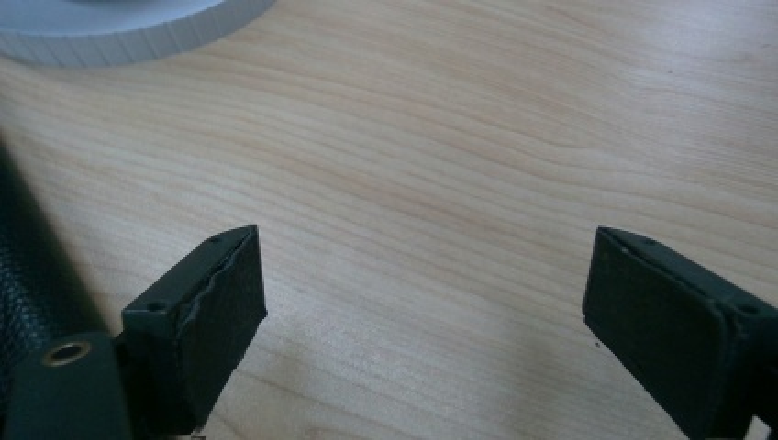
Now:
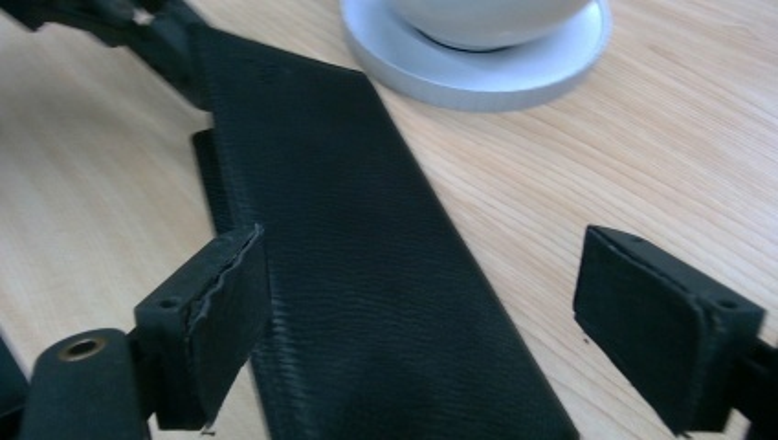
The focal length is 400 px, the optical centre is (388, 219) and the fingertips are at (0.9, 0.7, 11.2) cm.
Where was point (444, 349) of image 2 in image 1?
out of view
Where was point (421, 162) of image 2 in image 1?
[40, 137]
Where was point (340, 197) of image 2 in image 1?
out of view
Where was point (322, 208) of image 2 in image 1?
out of view
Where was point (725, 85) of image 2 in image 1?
out of view
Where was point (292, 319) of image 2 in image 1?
out of view
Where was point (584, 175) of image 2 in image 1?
[269, 102]
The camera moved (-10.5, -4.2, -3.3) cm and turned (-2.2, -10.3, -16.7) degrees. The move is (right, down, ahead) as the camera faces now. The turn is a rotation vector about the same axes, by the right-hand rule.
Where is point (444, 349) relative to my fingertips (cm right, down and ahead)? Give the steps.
In image 1: out of view, so can't triangulate
Estimated depth ~ 13.2 cm
Right of the camera = (x - centre x) * depth / focal length = (444 - 388) * 13.2 / 400 = 1.8 cm
Down from the camera = (y - centre y) * depth / focal length = (349 - 219) * 13.2 / 400 = 4.3 cm
Offset = (right, down, depth) - fingertips = (1.8, 4.3, 13.2) - (0.9, 0.7, 11.2) = (0.9, 3.6, 2.0) cm
Between the fingers? no
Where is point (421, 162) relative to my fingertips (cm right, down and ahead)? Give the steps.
In image 1: (40, 137)
Lens distortion: small
With the camera's turn undone = (40, 137) rotated by (2.2, 10.3, 16.7) degrees = (181, 55)
Shift in x = 181 - 421 = -240 px
Pixels from centre = 181 - 388 = -207 px
Depth = (focal length * move right - pixels from centre * move ahead) / shift = (400 * (-10.5) - (-207) * (-3.3)) / (-240) = (-4200 - 683.1) / (-240) = -4883.1 / (-240) = 20.3 cm
Right of the camera = (x - centre x) * depth / focal length = (421 - 388) * 20.3 / 400 = 1.7 cm
Down from the camera = (y - centre y) * depth / focal length = (162 - 219) * 20.3 / 400 = -2.9 cm
Offset = (right, down, depth) - fingertips = (1.7, -2.9, 20.3) - (0.9, 0.7, 11.2) = (0.8, -3.6, 9.1) cm
Between the fingers? no
